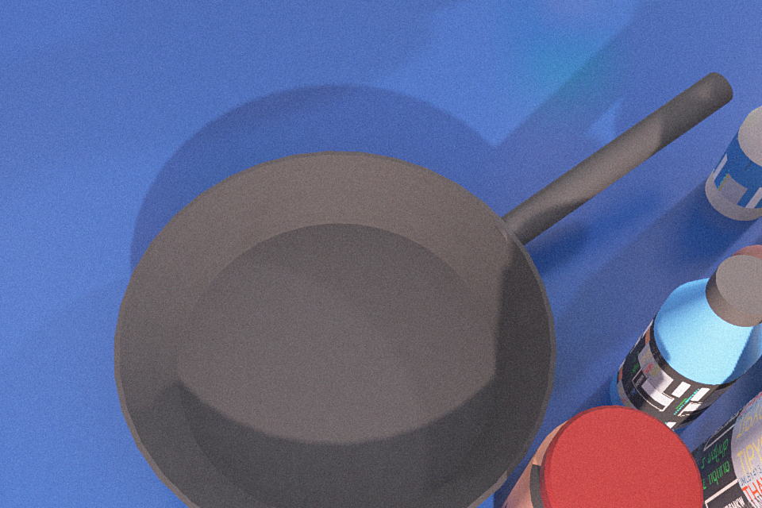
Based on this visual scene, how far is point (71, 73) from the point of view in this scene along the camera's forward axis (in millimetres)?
613

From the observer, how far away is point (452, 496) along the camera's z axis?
0.446 metres

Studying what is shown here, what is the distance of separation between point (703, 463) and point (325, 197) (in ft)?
0.874

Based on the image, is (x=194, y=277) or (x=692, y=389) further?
(x=194, y=277)

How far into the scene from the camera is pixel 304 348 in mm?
508

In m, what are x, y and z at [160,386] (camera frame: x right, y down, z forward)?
(-0.123, 0.074, 0.480)

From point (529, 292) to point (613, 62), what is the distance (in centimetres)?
23.2

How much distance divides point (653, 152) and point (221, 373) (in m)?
0.291

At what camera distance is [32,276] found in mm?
531

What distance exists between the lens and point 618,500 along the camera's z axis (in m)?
0.347

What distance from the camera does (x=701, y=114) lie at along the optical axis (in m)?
0.528

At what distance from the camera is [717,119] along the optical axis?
611 mm

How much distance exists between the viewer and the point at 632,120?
608mm

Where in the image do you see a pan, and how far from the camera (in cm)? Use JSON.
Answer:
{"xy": [353, 329], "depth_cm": 51.6}

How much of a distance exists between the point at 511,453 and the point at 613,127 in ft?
0.877

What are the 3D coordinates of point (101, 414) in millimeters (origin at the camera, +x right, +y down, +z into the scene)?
(-158, 91, 489)

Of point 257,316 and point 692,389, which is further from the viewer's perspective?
point 257,316

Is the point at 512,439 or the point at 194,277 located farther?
the point at 194,277
